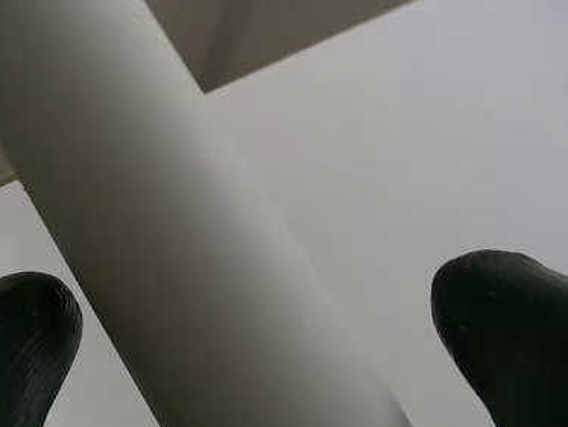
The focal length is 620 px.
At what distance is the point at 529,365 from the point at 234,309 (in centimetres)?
3.8

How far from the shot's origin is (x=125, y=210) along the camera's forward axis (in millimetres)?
81

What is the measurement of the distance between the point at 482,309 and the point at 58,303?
0.061 m

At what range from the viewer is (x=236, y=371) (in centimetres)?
7.9

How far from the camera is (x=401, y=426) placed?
84 mm

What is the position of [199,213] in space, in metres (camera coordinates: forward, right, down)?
(0.083, -0.012, 0.000)

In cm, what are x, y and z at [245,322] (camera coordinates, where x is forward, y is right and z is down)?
(8.1, -0.5, 1.4)

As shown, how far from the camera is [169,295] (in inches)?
3.17

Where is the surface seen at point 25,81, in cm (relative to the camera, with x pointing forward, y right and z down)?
(8.3, -3.7, -1.9)

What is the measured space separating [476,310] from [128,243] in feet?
0.173

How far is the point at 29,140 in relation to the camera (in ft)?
0.276

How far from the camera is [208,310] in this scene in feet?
0.264

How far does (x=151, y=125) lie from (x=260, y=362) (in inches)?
1.40

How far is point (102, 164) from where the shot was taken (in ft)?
0.269

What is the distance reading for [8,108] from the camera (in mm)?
84

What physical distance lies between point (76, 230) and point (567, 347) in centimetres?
6.4

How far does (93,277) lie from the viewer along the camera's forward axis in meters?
0.084
